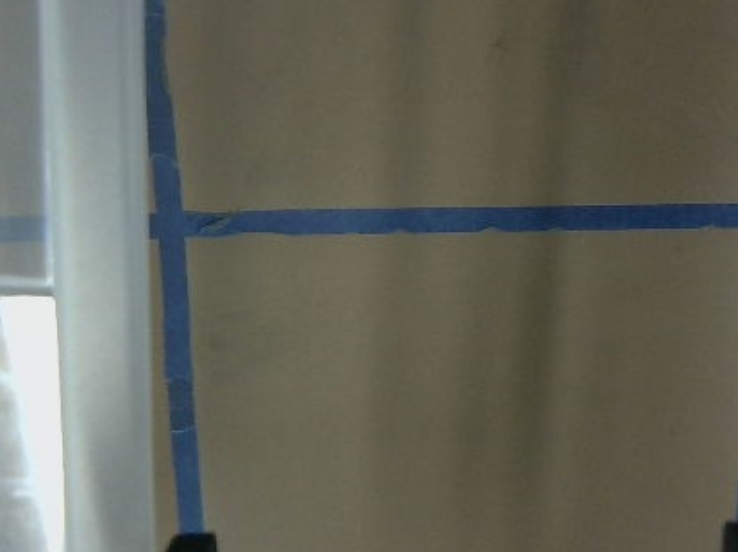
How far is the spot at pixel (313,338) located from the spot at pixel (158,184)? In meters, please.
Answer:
around 0.084 m
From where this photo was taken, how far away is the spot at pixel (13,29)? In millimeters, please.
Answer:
around 296 mm
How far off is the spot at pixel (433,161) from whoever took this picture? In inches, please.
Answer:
around 12.3 in
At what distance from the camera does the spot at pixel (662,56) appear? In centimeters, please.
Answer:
around 30.5 cm
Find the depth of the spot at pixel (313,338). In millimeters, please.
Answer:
around 331 mm
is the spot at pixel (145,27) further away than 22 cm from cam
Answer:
yep
